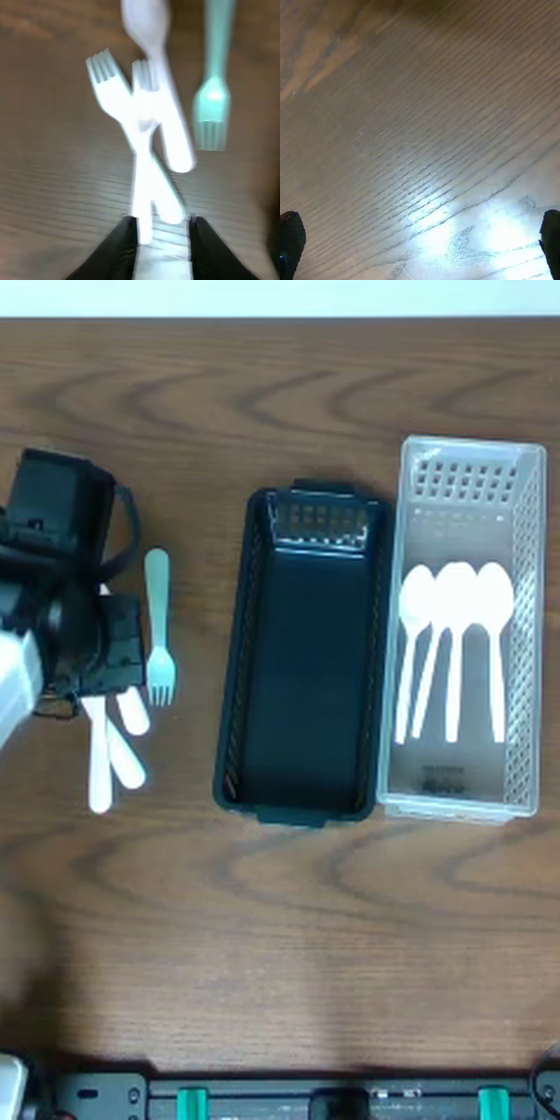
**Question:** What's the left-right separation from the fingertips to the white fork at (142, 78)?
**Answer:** Measured sideways from the fingers, the position of the white fork at (142, 78) is 0.013 m left.

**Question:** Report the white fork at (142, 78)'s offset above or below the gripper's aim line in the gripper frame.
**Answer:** The TCP, moving up or down in the tool frame to center on the white fork at (142, 78), needs to go 0.027 m up.

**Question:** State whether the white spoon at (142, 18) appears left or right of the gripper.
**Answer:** The lateral correction needed for the white spoon at (142, 18) is to the left.

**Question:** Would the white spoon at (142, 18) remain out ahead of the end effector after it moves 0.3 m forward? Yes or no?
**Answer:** No

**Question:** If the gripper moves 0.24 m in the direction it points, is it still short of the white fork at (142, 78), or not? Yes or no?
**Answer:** No

